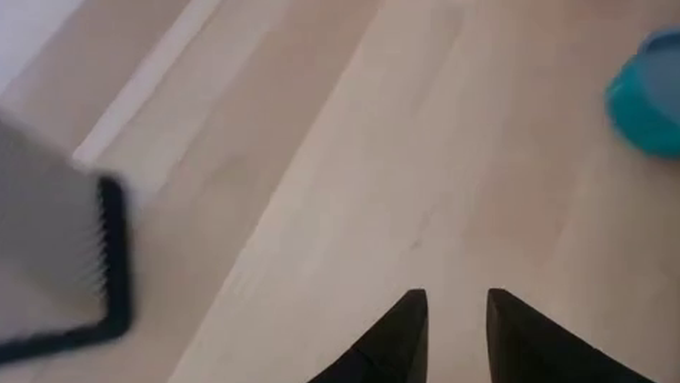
<question>What's the forward offset of the teal can from the fingertips along the tool axis? [centimetres]</question>
<answer>15.8</answer>
<question>To aim at the teal can, where should the TCP go, across and up or down? [centimetres]</question>
<answer>13.1 to the right / 3.8 up</answer>
